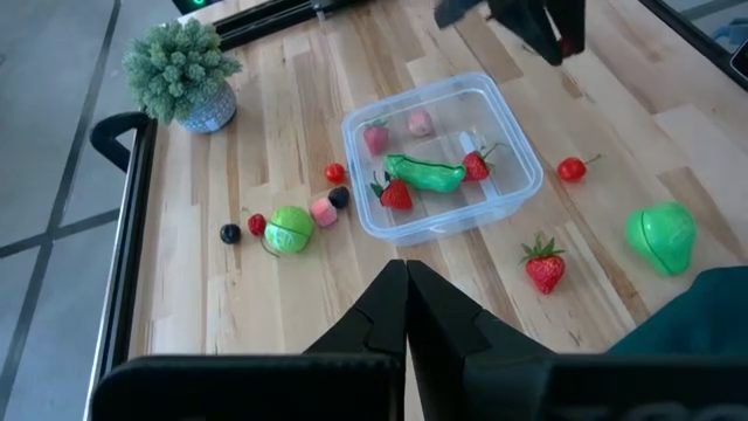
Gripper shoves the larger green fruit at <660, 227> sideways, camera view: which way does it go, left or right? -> Right.
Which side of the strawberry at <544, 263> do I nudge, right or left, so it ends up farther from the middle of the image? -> Left.
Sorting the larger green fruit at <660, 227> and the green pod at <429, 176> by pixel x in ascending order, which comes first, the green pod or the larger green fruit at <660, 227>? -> The green pod.
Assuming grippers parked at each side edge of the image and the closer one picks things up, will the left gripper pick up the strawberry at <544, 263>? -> No.
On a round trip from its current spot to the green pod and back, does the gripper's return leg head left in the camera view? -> Yes.
